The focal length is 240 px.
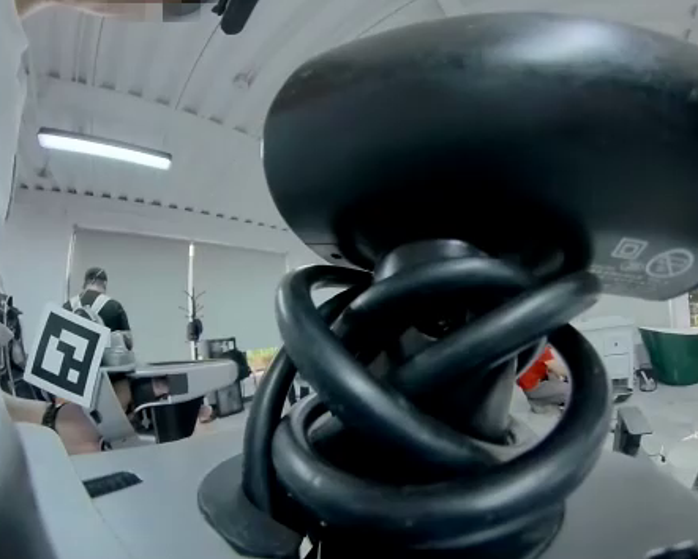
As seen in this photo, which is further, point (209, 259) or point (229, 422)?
point (209, 259)

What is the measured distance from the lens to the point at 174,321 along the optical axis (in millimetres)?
3154

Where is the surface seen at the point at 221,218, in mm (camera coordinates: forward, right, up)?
(3626, -2042, 977)

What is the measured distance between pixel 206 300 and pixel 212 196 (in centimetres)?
156.4

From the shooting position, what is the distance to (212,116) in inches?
67.37

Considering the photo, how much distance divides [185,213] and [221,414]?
286.7cm

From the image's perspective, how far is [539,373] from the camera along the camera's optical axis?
66.64 inches

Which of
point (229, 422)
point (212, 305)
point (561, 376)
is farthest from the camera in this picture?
point (212, 305)

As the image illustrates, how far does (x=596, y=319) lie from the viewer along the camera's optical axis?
6.265 feet

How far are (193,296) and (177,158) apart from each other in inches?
69.33

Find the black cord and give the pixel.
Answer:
[427,406]

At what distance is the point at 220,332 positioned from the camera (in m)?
3.549

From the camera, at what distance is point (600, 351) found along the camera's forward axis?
1.624 metres

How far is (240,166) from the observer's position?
245.0 centimetres

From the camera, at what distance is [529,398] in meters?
1.699

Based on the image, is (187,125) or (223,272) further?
(223,272)

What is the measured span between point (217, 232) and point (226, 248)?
323 millimetres

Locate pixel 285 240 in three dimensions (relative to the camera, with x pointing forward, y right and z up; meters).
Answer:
(4.427, -1.198, 0.723)
